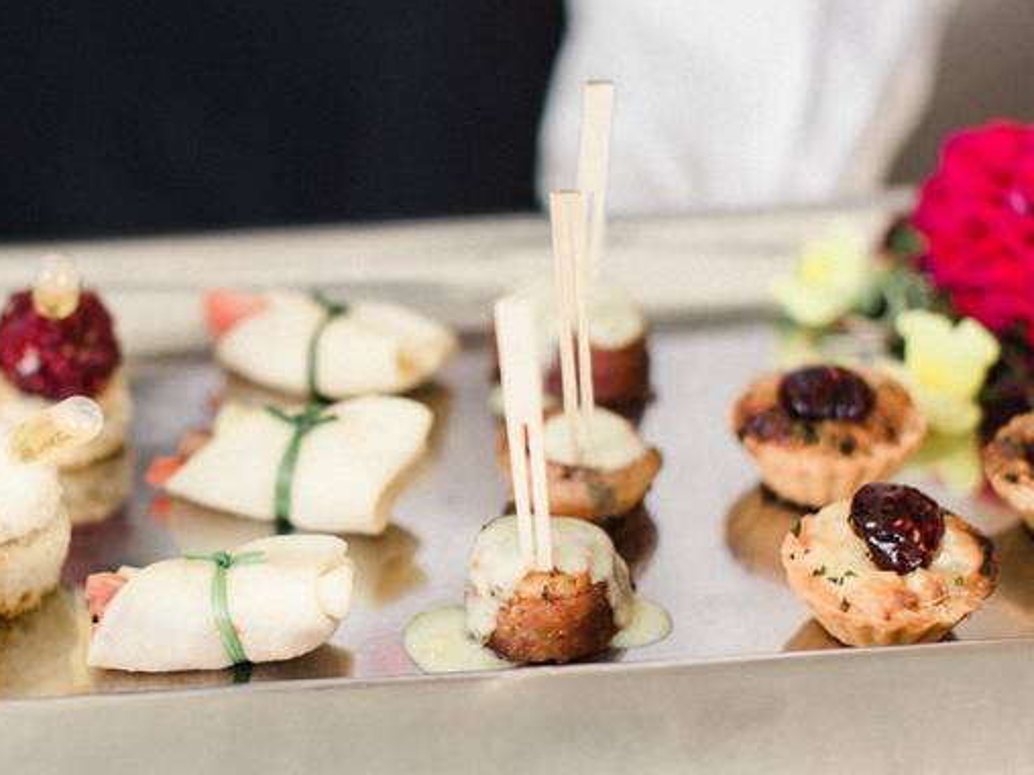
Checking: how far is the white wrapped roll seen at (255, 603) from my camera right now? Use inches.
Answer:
About 27.4 in from the camera.
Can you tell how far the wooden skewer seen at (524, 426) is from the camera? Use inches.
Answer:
About 27.2 in from the camera.
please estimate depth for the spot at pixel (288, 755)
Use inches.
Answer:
Close to 26.2 in.
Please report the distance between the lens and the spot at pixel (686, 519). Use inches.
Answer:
30.0 in, roughly.
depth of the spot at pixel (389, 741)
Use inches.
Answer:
The camera is 26.2 in from the spot at pixel (389, 741).
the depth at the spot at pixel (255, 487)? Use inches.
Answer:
Roughly 30.0 in from the viewpoint.
